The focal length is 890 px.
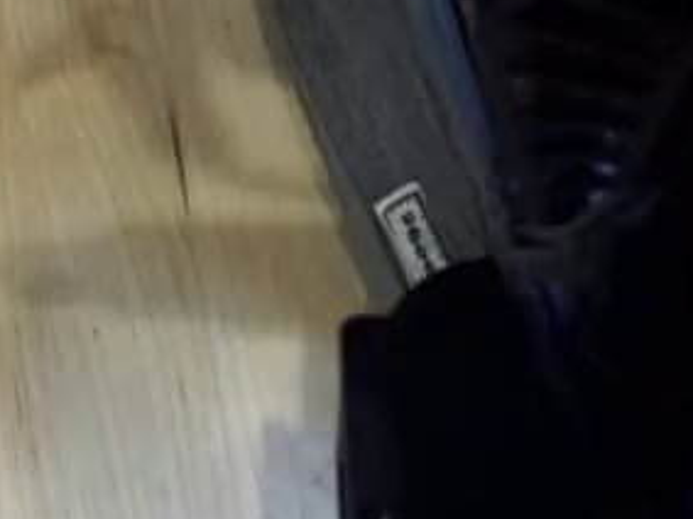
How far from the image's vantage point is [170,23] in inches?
10.78

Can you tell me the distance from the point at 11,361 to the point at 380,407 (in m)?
0.17

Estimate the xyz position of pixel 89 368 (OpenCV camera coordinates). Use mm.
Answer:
(-77, 32, 265)

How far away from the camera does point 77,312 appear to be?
10.50 inches

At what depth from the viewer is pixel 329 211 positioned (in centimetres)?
26.9

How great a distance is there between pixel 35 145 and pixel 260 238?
75 millimetres

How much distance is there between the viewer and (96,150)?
0.27m

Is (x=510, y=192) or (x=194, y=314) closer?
(x=510, y=192)

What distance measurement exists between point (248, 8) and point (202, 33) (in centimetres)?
1.6

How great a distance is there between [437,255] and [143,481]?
0.379 feet

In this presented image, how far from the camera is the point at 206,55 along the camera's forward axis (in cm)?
27.3

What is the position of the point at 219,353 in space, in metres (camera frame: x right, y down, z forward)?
(-0.038, 0.028, 0.266)

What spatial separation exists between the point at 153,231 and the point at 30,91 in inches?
2.30

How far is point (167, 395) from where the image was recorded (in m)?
0.27

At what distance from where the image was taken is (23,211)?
0.27 m

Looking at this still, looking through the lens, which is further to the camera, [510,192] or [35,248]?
[35,248]

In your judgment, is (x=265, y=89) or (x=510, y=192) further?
(x=265, y=89)

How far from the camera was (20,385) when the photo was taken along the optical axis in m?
0.27

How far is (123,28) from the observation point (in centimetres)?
27.4

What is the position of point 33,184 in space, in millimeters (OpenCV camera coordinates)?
(-96, -23, 270)

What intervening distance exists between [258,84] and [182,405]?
0.10m
